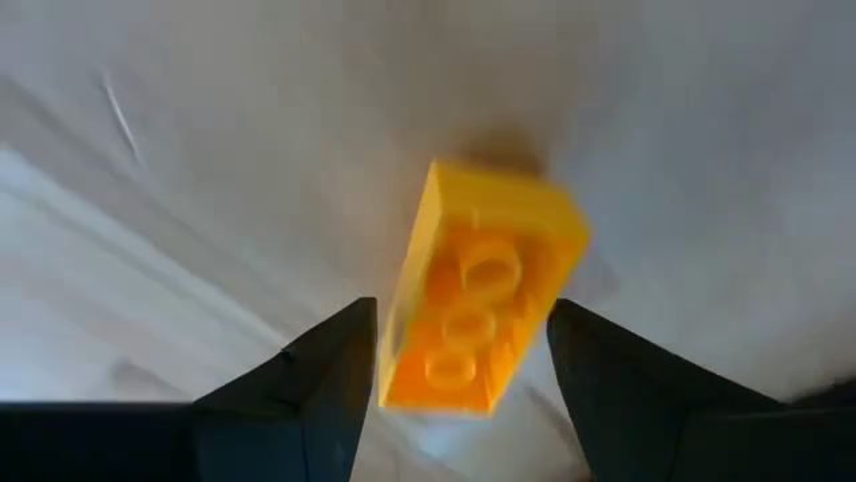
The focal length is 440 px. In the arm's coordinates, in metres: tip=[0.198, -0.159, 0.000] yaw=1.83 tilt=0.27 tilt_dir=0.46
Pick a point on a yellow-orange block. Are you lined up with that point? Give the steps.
Yellow-orange block: at (483, 295)
Spot straight below the gripper: (470, 321)
Offset right in the image ≈ 0.001 m
Offset up in the image ≈ 0.015 m
Image right, in the arm's axes = (cos(yaw), sin(yaw)) = (cos(1.83), sin(1.83)) = (-0.256, 0.967)
Image up, in the arm's axes = (-sin(yaw), cos(yaw)) = (-0.967, -0.256)
Move = offset right × image right + offset up × image up = 0.001 × (-0.256, 0.967) + 0.015 × (-0.967, -0.256) = (-0.015, -0.003) m
Goal = tip + move = (0.198, -0.159) + (-0.015, -0.003) = (0.183, -0.162) m
Length of the move = √((-0.015)² + (-0.003)²) = 0.015 m
Lined up (within 0.02 m)? 0.015 < 0.02, so yes
